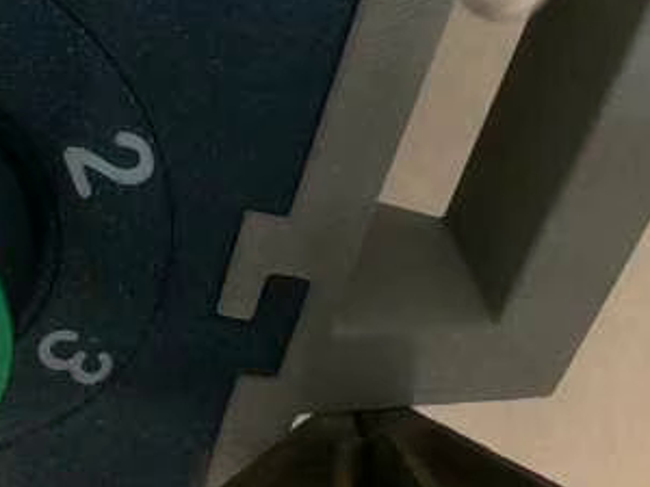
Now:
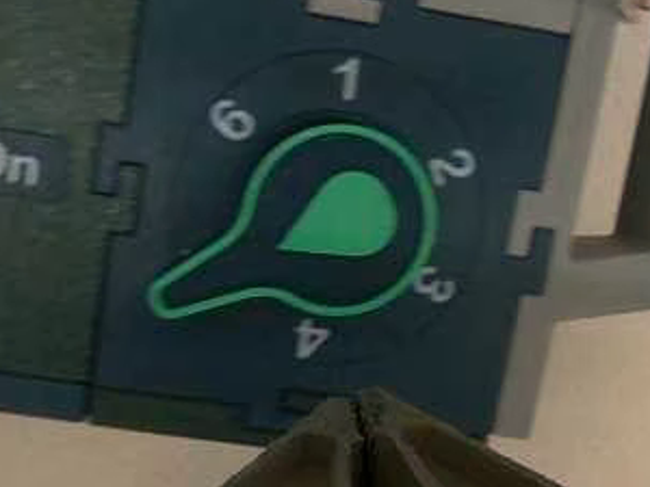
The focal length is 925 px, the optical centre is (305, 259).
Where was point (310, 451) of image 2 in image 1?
on the gripper
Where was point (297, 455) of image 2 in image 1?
on the gripper
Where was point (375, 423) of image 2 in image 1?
on the gripper
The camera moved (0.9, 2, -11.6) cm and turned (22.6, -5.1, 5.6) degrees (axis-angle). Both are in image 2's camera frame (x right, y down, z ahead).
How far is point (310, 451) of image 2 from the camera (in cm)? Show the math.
In image 1: it moves with the camera, so can't triangulate
Estimated depth ≈ 11.0 cm
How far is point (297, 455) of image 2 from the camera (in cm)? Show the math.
In image 1: it moves with the camera, so can't triangulate
Estimated depth ≈ 10.9 cm
